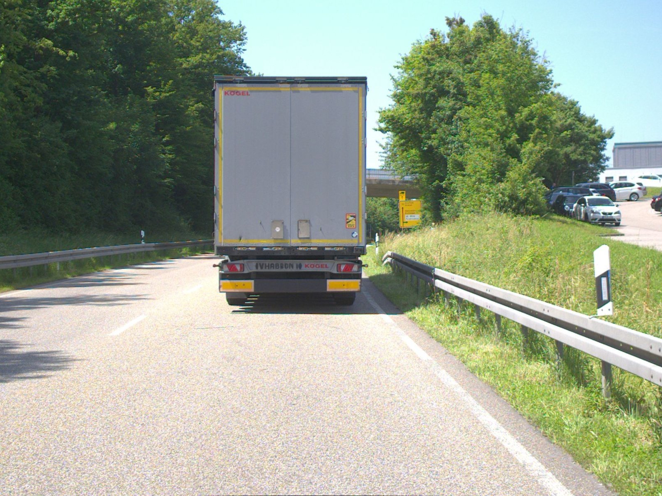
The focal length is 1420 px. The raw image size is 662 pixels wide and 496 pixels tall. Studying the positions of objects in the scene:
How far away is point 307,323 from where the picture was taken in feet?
70.5

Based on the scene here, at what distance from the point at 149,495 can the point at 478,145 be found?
61524mm

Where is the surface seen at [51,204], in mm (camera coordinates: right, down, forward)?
(-11857, -1832, 60075)

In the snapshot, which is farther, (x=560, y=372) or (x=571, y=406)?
(x=560, y=372)

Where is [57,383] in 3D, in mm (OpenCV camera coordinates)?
(-2571, 1270, 13290)

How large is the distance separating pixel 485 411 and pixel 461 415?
1.40 ft

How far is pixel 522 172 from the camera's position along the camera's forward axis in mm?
60326

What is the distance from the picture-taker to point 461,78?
74173mm

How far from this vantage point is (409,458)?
9.30 m

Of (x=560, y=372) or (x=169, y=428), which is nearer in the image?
(x=169, y=428)

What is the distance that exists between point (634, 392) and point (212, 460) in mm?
3913

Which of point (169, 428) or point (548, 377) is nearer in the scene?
point (169, 428)

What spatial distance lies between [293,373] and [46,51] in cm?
5414

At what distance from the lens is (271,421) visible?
35.8ft

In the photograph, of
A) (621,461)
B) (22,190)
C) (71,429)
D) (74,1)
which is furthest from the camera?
(74,1)

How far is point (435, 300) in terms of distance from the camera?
1012 inches

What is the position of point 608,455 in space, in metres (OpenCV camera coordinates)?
(1.80, 1.34, 9.26)

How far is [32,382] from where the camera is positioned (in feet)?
43.5

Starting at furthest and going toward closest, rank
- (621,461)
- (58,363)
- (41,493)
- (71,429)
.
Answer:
(58,363) > (71,429) > (621,461) > (41,493)

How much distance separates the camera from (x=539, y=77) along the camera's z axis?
216ft

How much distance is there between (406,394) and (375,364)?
2645 millimetres

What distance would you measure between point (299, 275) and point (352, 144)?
3652 mm

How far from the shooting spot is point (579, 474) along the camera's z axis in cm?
876
